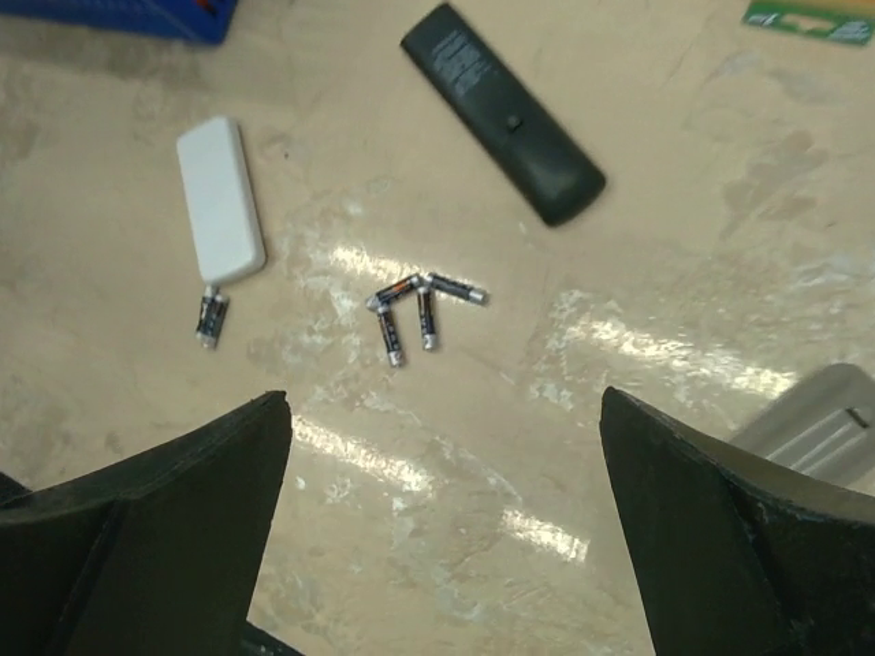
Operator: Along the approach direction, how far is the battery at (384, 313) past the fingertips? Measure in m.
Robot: It's 0.166 m.
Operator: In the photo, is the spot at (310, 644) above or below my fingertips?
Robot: The spot at (310, 644) appears below the fingertips in the photo.
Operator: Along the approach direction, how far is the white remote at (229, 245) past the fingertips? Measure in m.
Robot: It's 0.230 m.
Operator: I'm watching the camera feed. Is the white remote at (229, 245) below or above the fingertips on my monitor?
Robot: In the photo, the white remote at (229, 245) is above the fingertips.
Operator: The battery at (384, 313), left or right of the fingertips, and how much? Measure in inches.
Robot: Best guess: 1.7 in to the left.
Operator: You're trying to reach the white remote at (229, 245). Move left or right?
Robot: The answer is left.
